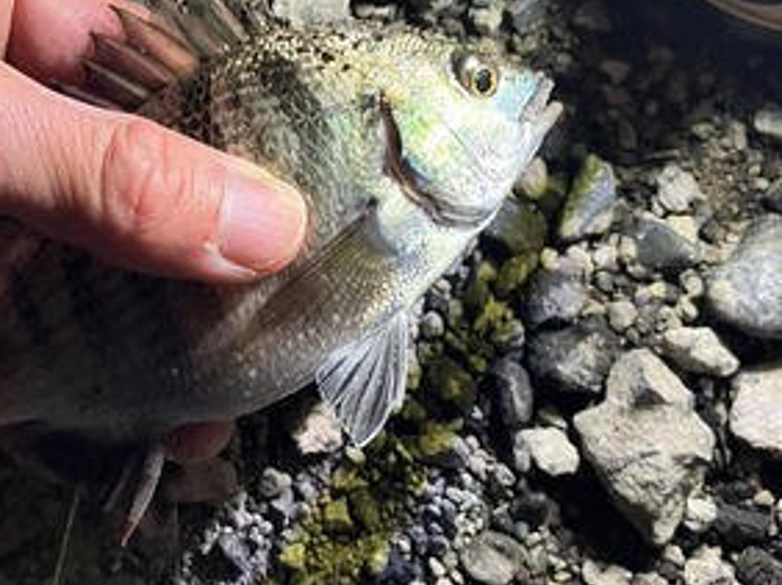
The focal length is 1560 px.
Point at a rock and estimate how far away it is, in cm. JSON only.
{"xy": [647, 444], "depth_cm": 33.6}
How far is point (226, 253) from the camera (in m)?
0.268
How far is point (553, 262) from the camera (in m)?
0.358
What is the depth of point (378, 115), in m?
0.281
